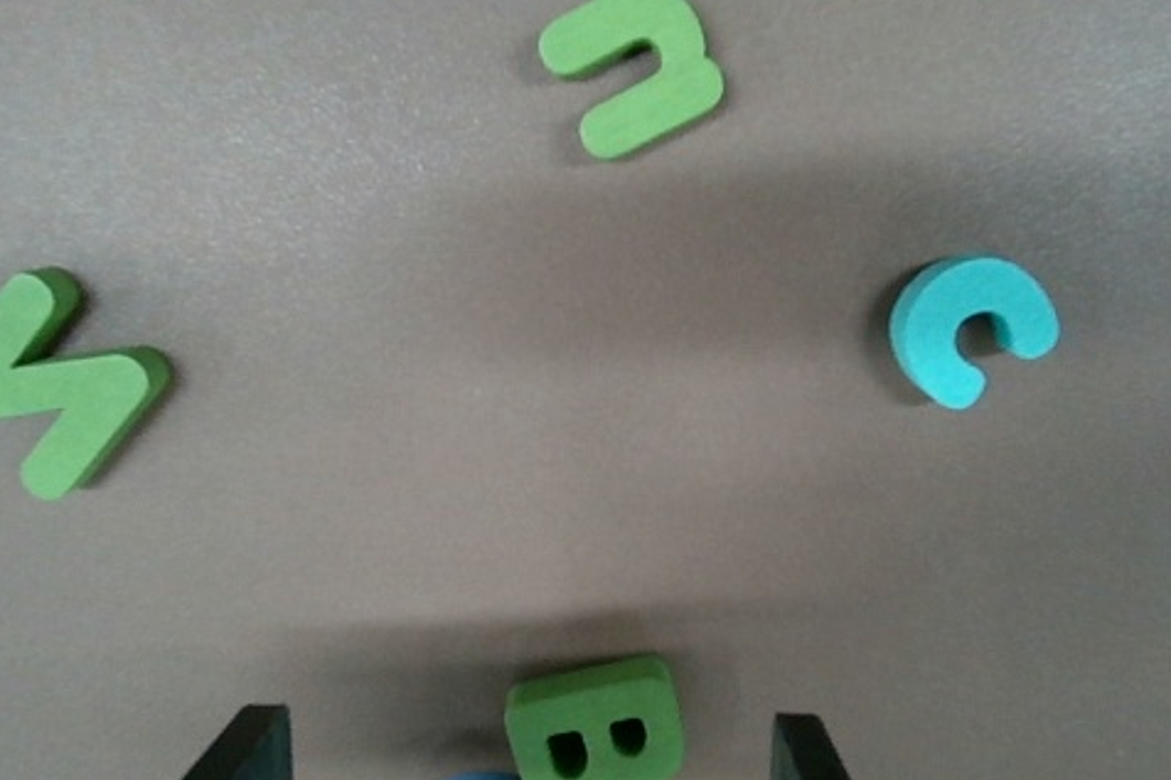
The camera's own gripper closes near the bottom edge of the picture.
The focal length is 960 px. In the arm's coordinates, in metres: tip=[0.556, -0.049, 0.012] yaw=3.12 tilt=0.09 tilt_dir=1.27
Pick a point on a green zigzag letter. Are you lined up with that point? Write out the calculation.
Green zigzag letter: at (47, 382)
Where the gripper would land: (535, 743)
Gap right in the picture ≈ -0.082 m
Gap up in the picture ≈ 0.067 m
Picture right, in the arm's axes = (cos(yaw), sin(yaw)) = (cos(3.12), sin(3.12)) = (-1.000, 0.022)
Picture up, in the arm's axes = (-sin(yaw), cos(yaw)) = (-0.022, -1.000)
Move = gap right × picture right + gap up × picture up = -0.082 × (-1.000, 0.022) + 0.067 × (-0.022, -1.000) = (0.081, -0.069) m
Target = tip + move = (0.556, -0.049) + (0.081, -0.069) = (0.637, -0.118) m
Length of the move = √(0.081² + (-0.069)²) = 0.106 m
Lined up (within 0.02 m)? 0.106 ≥ 0.02, so no
